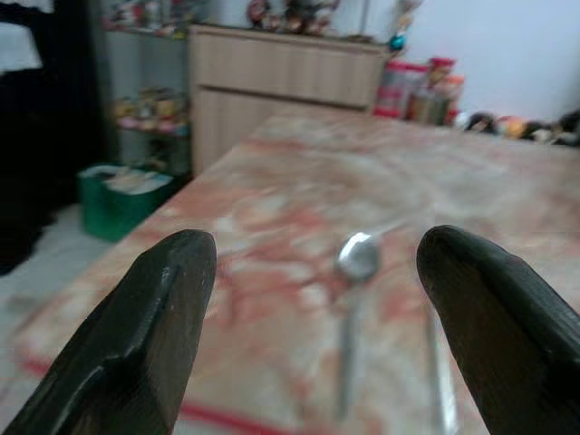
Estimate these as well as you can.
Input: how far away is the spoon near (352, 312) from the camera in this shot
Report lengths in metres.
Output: Maybe 0.283 metres.
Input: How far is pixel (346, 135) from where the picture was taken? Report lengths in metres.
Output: It's 0.775 metres away.
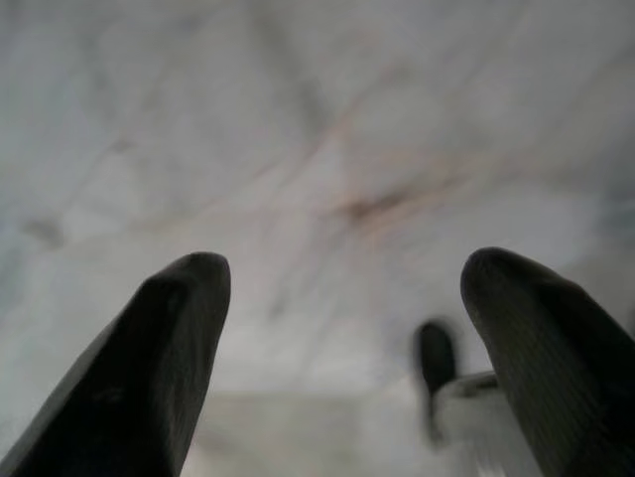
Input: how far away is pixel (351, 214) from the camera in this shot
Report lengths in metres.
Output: Maybe 0.686 metres.
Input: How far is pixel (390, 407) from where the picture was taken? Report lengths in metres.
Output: It's 0.668 metres away.
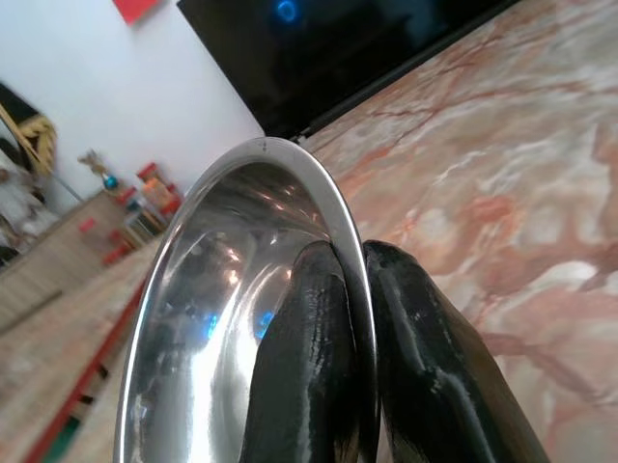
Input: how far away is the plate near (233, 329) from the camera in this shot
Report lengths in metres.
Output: Maybe 0.189 metres.
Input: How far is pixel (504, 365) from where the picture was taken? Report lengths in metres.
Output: It's 0.222 metres away.
